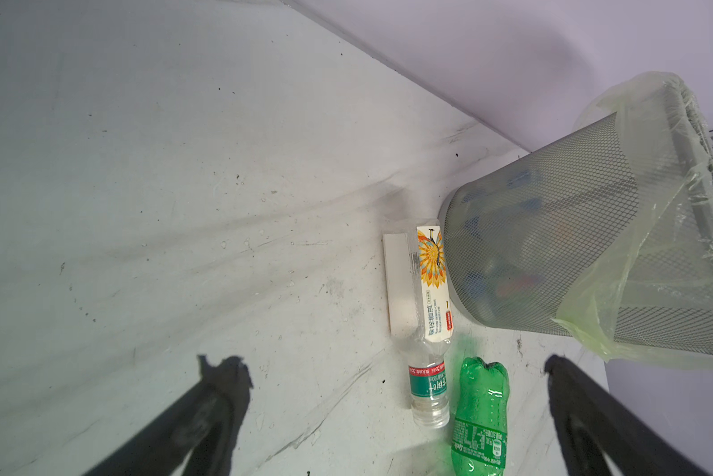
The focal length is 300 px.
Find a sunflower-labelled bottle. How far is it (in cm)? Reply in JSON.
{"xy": [415, 268], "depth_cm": 33.0}
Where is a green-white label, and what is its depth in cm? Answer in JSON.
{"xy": [477, 441], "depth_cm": 33.7}
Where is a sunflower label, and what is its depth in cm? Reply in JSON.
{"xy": [436, 314], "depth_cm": 32.1}
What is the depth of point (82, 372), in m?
0.199
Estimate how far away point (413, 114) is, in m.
0.470
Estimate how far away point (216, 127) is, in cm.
28.8
